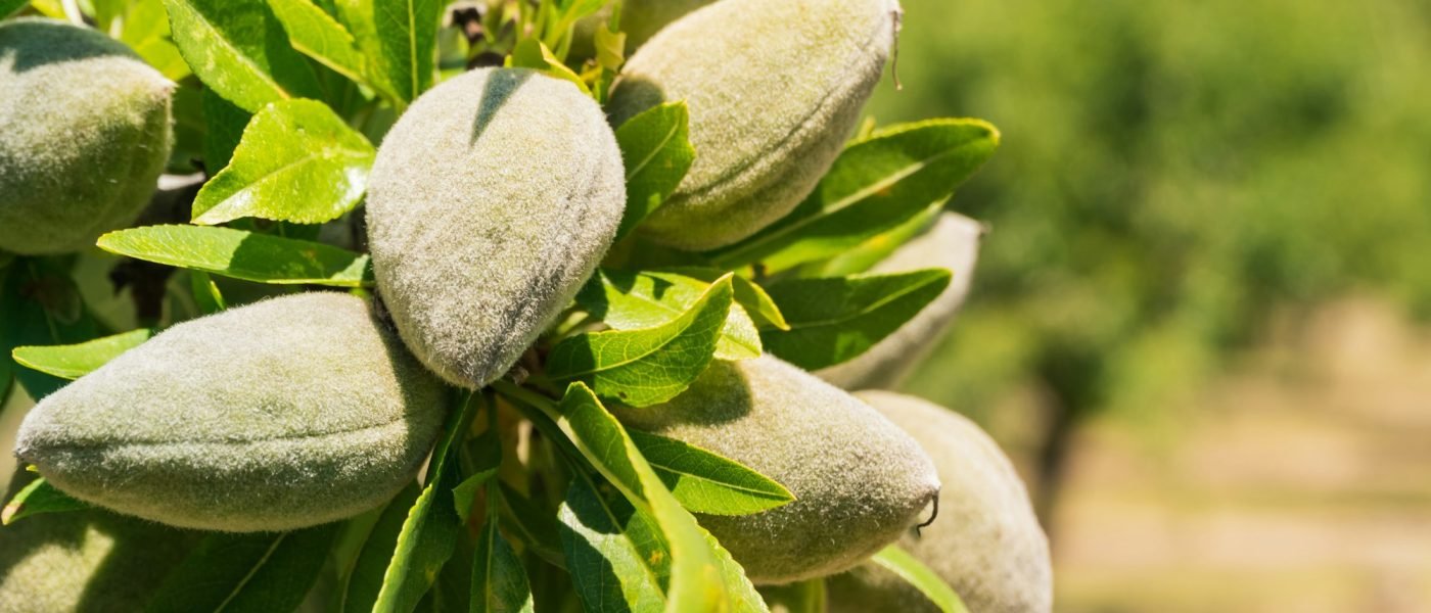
**Question:** Compare the unripe almond on tree at <243, 422> with the green leaf at <872, 190>: which one is closer to the camera? Tell me briefly.
**Answer:** The unripe almond on tree.

**Question:** Whats the length of the unripe almond on tree at <243, 422>
Tell me briefly.
**Answer:** Somewhere around 37 millimetres.

**Question:** How much is the width of the green leaf at <872, 190>? Tell me briefly.
**Answer:** Approximately 10 millimetres.

**Question:** How far off is the sunlit leaf at <289, 169> from whoever took this picture? Tell me briefly.
**Answer:** Roughly 187 millimetres.

